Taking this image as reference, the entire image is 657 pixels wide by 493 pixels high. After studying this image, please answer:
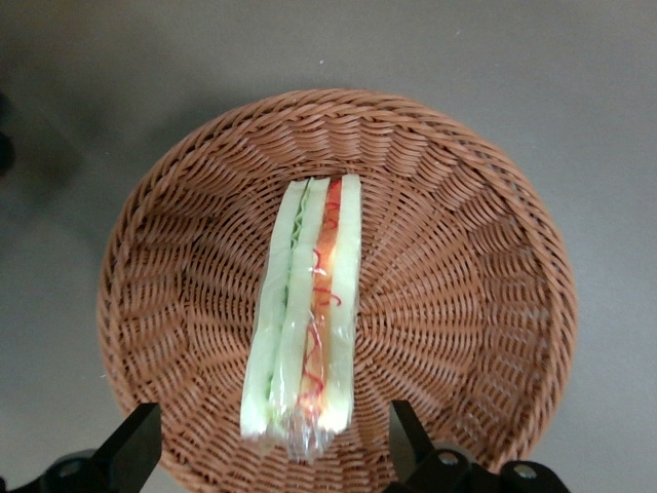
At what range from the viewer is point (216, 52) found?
267mm

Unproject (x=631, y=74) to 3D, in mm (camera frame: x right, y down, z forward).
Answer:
(197, -116, 260)

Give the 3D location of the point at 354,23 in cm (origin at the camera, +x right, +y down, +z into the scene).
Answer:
(1.5, -15.0, 26.1)

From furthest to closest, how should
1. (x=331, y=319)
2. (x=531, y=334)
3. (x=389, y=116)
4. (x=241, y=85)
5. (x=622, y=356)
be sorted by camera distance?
(x=622, y=356) → (x=241, y=85) → (x=531, y=334) → (x=389, y=116) → (x=331, y=319)

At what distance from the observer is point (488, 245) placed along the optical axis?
259 mm

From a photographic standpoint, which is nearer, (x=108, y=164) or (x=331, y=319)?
(x=331, y=319)

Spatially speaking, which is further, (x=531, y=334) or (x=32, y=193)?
(x=32, y=193)

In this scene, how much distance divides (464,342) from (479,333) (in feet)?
0.041

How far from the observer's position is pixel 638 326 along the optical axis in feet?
0.955

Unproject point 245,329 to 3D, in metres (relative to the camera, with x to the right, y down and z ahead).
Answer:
(-0.062, 0.056, 0.288)

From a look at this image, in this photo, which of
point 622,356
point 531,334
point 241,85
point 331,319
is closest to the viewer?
point 331,319

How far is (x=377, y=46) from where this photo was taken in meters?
0.263

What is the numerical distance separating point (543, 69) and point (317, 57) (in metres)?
0.150

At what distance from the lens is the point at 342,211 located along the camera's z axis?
23.2 centimetres

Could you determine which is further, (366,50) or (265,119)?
(366,50)

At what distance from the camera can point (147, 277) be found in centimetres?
25.9

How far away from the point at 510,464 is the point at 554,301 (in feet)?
0.497

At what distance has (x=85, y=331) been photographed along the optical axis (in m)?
0.309

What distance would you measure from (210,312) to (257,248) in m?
0.059

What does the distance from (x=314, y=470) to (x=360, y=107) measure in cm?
25.4

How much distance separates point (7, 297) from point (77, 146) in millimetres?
132

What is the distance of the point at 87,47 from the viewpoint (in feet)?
0.886

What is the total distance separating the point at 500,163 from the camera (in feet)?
0.717
